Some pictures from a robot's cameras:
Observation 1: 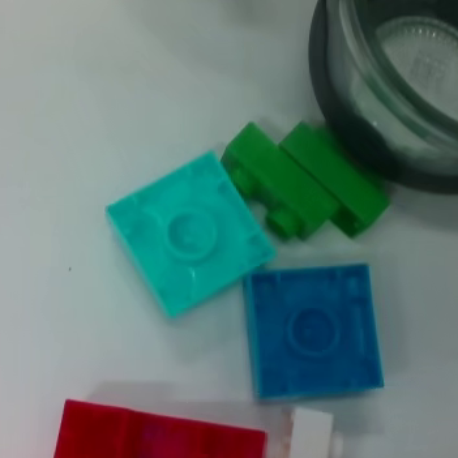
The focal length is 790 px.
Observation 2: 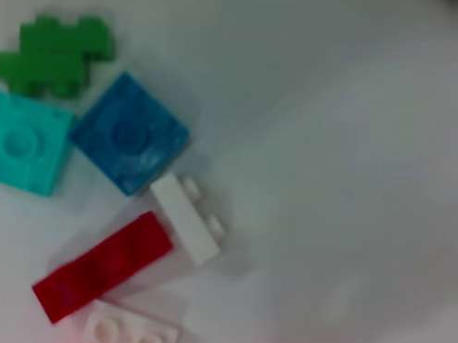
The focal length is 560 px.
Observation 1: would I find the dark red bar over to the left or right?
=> left
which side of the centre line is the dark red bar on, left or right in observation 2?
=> left
